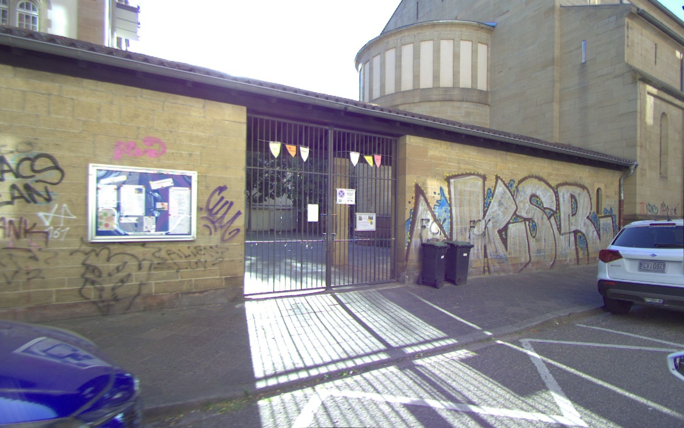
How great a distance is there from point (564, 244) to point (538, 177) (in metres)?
2.42

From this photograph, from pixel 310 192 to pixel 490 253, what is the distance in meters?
21.3

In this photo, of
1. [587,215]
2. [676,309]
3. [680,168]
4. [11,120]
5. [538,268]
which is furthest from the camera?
[680,168]

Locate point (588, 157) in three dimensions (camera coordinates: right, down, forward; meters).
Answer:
(8.08, -1.87, 11.62)

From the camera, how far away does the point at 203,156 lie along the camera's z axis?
18.1 ft

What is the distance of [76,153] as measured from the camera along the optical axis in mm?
4727

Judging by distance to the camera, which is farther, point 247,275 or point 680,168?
point 680,168

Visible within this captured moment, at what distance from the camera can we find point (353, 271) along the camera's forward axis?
8.81m

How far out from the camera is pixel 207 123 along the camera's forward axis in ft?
18.1

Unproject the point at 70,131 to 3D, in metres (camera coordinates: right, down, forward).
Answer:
(-3.66, -1.09, 4.67)

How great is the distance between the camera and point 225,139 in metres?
5.69

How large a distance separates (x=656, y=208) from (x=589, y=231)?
182 inches

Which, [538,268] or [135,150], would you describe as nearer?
[135,150]

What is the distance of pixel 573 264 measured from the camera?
11097 millimetres

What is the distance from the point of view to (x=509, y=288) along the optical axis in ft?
23.5

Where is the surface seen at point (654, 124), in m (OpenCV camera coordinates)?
(12.12, -3.47, 13.70)

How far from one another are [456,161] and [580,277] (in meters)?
4.18

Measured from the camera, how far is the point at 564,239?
36.1 feet

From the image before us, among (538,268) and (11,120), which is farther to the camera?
(538,268)

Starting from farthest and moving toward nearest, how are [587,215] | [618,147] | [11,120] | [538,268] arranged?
[618,147], [587,215], [538,268], [11,120]

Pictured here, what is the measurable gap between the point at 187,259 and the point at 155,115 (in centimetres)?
212

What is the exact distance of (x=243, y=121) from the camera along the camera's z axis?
591 cm

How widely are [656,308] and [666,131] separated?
12024 millimetres
